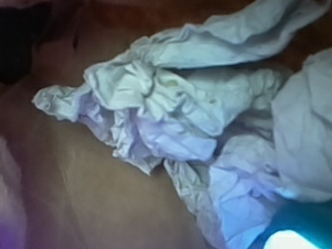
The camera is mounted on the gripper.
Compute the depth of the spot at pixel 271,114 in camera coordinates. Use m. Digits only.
0.064
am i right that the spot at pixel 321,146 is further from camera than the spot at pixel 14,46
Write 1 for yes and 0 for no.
0
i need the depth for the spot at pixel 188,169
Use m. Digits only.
0.076
